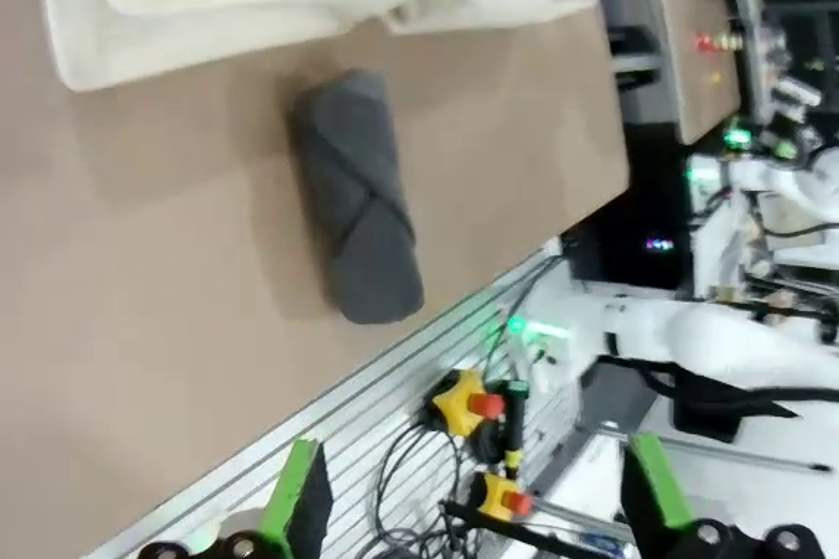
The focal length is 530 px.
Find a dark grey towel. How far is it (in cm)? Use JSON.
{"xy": [341, 121], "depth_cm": 38.8}
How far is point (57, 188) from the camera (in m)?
0.279
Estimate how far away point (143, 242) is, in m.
0.334
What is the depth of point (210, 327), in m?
0.383
